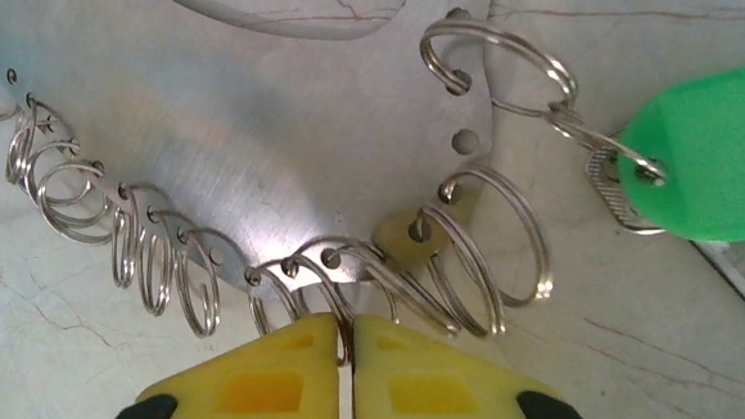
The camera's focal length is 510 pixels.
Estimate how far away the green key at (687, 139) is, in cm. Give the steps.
Real span ≈ 2.1 cm
Opposite edges: (687, 84), (687, 237)
Span in the image = 237 − 84 = 153 px
Distance = focal length × real span / span in the image = 510 × 2.1 / 153 = 7.0 cm
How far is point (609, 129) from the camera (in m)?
0.075
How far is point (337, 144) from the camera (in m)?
0.097
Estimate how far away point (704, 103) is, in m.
0.066
